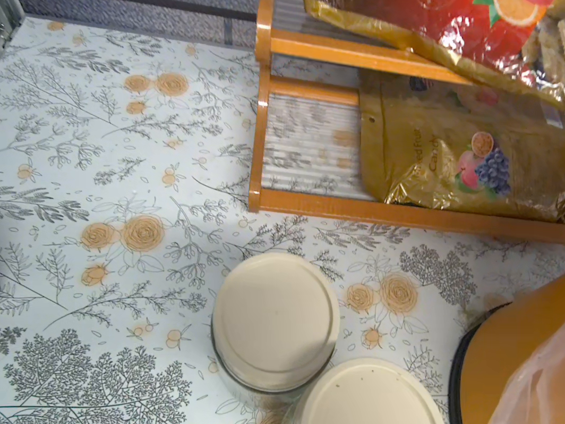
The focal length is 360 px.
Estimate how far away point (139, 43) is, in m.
0.47
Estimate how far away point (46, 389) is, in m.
0.28
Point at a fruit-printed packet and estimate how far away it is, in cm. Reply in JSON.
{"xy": [460, 148], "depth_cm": 39.6}
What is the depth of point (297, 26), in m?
0.28
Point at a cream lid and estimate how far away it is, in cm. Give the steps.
Position in the image: (276, 321)
Edges: (267, 391), (284, 253)
Apparent span = sqrt((284 - 267)^2 + (391 - 253)^2) = 139 px
Actual span ≈ 8.1 cm
Distance = focal length * actual span / apparent span = 360 * 8.1 / 139 = 21.0 cm
